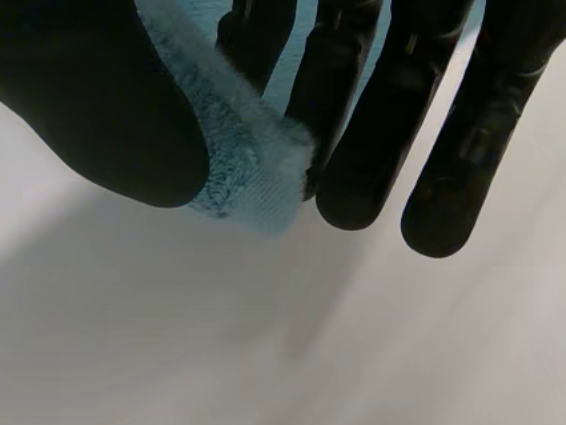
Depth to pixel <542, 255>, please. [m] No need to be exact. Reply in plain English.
The camera sees pixel <542, 255> at a depth of 0.28 meters.
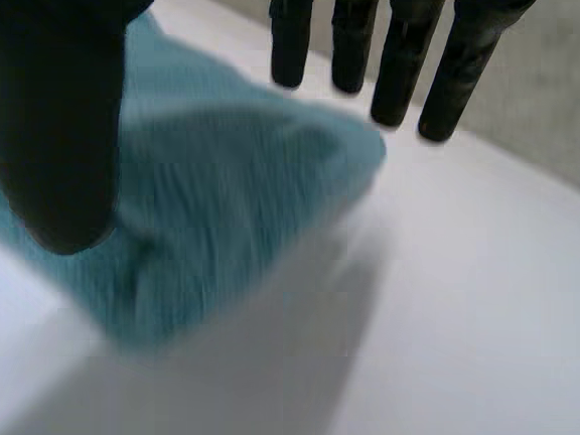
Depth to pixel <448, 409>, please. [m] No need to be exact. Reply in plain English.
The camera sees pixel <448, 409> at a depth of 0.25 meters.
